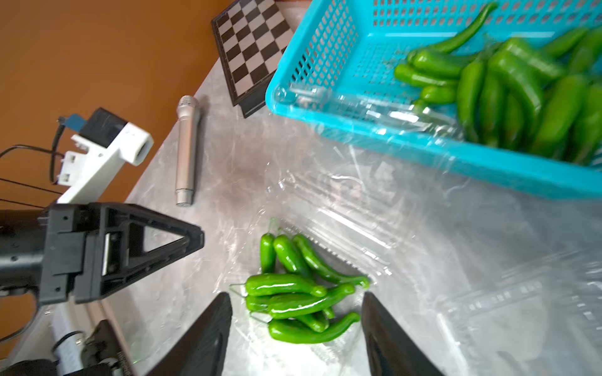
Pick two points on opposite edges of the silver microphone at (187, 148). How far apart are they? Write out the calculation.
True size: about 22.8 cm
Edge pixels: (187, 206), (188, 95)
Size in the image = sqrt((188 - 187)^2 + (206 - 95)^2) = 111 px
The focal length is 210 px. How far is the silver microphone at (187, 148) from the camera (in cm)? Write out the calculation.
Distance from the camera = focal length * true size / size in the image = 210 * 22.8 / 111 = 43.1 cm
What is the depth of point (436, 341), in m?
0.21
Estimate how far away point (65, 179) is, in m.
0.18
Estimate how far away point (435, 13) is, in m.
0.30
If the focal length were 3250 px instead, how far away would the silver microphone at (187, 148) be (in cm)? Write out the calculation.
Distance from the camera = focal length * true size / size in the image = 3250 * 22.8 / 111 = 667.6 cm
